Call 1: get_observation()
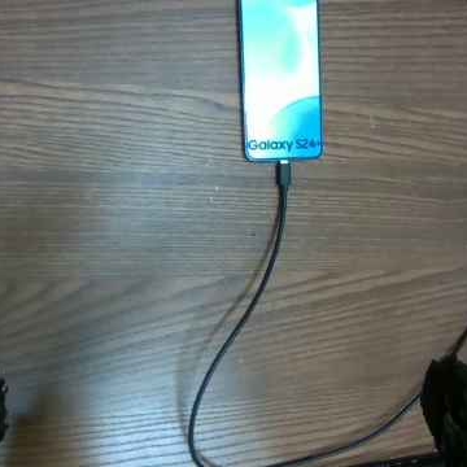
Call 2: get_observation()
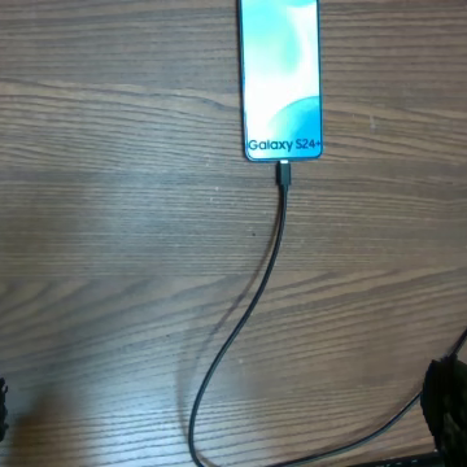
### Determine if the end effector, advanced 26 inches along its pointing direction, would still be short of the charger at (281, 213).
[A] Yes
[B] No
[B] No

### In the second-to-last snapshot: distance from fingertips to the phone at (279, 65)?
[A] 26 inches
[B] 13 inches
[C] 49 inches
[B] 13 inches

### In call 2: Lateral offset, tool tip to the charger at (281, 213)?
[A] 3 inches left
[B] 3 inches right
[B] 3 inches right

